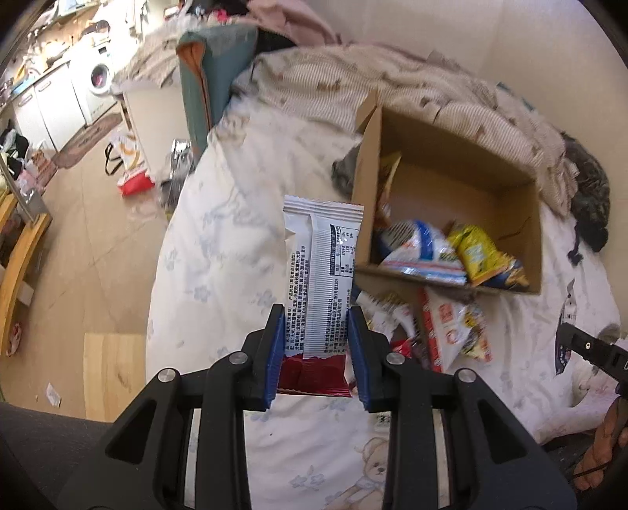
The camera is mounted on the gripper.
range to the spot at pixel (x=270, y=134): 441 mm
range to the spot at pixel (x=327, y=408): 203 mm
range to the spot at pixel (x=386, y=117): 244 mm
range to the spot at pixel (x=201, y=85): 357 mm
range to the spot at pixel (x=212, y=191): 340 mm
range to the spot at pixel (x=385, y=65): 527 mm
the spot at pixel (x=152, y=86) range from camera: 480 mm
